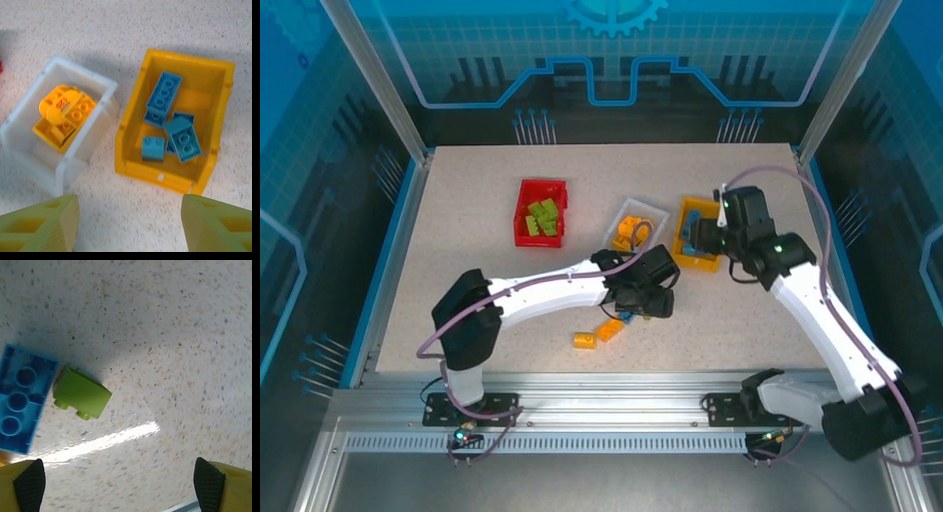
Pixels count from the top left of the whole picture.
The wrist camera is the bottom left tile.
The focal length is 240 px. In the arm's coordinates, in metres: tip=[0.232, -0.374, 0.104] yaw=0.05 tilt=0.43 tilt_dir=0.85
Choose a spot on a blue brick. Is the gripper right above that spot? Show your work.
Blue brick: pixel (17, 399)
Going straight down, the gripper lands at: (91, 423)
Offset right in the image ~ -0.044 m
Offset up in the image ~ 0.017 m
Image right, in the arm's axes = (cos(yaw), sin(yaw)) = (cos(0.05), sin(0.05)) = (0.999, 0.050)
Image up, in the arm's axes = (-sin(yaw), cos(yaw)) = (-0.050, 0.999)
Move = offset right * image right + offset up * image up = -0.044 * (0.999, 0.050) + 0.017 * (-0.050, 0.999) = (-0.045, 0.015) m
Target = tip + move = (0.232, -0.374) + (-0.045, 0.015) = (0.187, -0.359) m
Length of the move = sqrt((-0.045)**2 + 0.015**2) = 0.047 m
Lined up (within 0.02 m)? 0.047 >= 0.02, so no
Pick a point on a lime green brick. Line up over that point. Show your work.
Lime green brick: pixel (82, 392)
Going straight down, the gripper lands at: (91, 423)
Offset right in the image ~ -0.006 m
Offset up in the image ~ 0.021 m
Image right, in the arm's axes = (cos(yaw), sin(yaw)) = (cos(0.05), sin(0.05)) = (0.999, 0.050)
Image up, in the arm's axes = (-sin(yaw), cos(yaw)) = (-0.050, 0.999)
Move = offset right * image right + offset up * image up = -0.006 * (0.999, 0.050) + 0.021 * (-0.050, 0.999) = (-0.007, 0.021) m
Target = tip + move = (0.232, -0.374) + (-0.007, 0.021) = (0.225, -0.353) m
Length of the move = sqrt((-0.007)**2 + 0.021**2) = 0.022 m
Lined up to begin with (within 0.02 m)? 0.022 >= 0.02, so no
